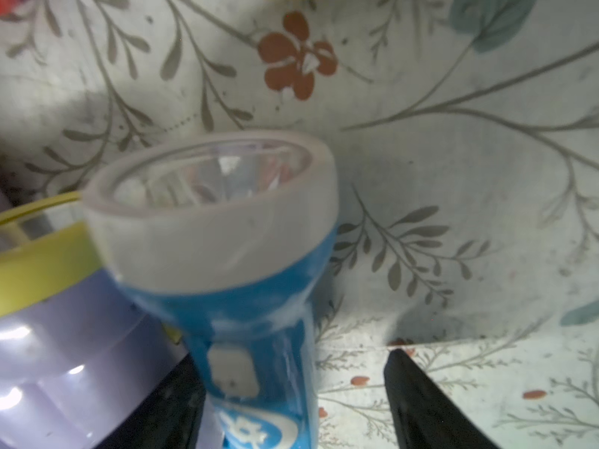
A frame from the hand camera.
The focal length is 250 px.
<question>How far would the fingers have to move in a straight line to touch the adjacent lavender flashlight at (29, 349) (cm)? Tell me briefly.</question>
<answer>7.7 cm from the fingertips.</answer>
